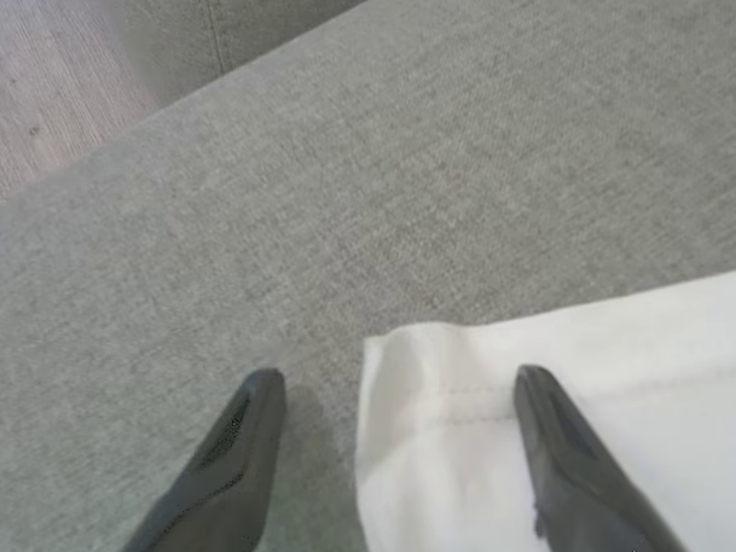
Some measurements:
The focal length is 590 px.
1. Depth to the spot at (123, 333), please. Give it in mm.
120 mm.
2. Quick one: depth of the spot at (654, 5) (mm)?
138 mm, roughly.
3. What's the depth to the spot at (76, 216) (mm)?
Close to 142 mm.
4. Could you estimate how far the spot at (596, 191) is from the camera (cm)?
Maybe 12 cm.
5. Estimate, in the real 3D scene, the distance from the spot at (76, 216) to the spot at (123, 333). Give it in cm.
Straight line: 4 cm.
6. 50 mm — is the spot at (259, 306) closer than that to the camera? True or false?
False
